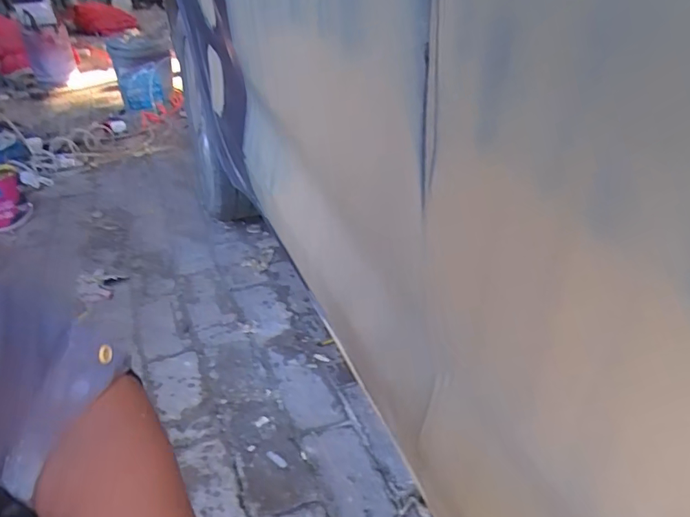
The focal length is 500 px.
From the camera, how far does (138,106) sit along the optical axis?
2.105 m

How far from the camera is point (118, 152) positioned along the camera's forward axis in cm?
179.5

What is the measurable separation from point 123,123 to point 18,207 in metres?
0.759

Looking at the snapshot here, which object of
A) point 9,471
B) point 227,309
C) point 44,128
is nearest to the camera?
point 9,471

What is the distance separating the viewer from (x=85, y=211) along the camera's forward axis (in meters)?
1.475

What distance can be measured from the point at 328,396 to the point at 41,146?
147.6cm

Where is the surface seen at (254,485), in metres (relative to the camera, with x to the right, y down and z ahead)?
(-0.143, 0.354, 0.771)

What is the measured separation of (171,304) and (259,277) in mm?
224

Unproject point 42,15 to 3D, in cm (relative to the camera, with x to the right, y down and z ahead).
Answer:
(-134.1, -107.5, 210.9)

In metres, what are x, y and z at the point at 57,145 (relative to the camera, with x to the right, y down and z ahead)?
(-1.026, -0.403, 1.705)

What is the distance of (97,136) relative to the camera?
192.5 cm

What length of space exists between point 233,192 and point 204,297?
0.844ft

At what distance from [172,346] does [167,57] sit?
4.926ft

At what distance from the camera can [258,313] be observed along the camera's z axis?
111.8 cm

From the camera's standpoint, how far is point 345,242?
50.6 centimetres

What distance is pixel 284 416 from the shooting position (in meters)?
0.890

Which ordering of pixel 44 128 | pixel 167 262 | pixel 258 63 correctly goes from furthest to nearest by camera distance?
pixel 44 128 > pixel 167 262 > pixel 258 63

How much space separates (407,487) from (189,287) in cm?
68.3

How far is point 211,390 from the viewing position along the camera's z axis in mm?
928

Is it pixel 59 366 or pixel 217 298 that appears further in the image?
pixel 217 298

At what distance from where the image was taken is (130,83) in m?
1.983

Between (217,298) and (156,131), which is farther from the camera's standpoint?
(156,131)

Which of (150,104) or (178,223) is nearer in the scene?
(178,223)
